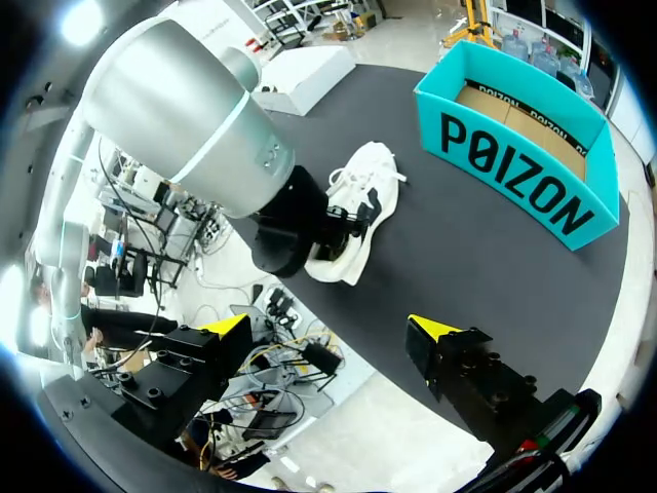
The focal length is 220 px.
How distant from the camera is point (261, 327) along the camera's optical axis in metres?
1.117

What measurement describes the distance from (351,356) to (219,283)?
4.077 ft

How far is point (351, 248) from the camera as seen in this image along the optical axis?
1.108 feet

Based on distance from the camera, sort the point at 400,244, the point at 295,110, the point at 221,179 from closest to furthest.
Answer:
the point at 221,179, the point at 400,244, the point at 295,110

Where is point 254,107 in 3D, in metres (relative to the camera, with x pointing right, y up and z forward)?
(-0.057, 0.102, 0.134)

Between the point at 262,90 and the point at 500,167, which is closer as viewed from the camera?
the point at 500,167

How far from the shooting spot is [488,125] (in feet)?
0.716

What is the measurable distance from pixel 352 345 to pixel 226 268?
5.105ft

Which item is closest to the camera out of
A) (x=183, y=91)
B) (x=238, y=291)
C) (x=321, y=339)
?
(x=183, y=91)

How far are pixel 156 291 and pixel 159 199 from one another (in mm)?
1087

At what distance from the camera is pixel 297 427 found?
74.4cm

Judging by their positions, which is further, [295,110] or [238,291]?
[238,291]

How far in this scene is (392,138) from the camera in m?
0.442

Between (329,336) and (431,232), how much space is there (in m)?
0.866

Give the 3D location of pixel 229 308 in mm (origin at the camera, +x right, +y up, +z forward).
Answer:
(-561, -370, 1084)

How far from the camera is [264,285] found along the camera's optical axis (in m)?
1.428

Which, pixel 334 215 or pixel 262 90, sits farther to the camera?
pixel 262 90

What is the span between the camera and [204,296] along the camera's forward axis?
168.0 centimetres

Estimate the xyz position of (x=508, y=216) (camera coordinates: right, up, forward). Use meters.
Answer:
(0.330, 0.048, 0.300)

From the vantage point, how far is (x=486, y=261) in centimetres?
30.4

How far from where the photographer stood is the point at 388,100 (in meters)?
0.479

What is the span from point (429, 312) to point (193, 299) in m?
2.095

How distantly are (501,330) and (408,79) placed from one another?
664 mm
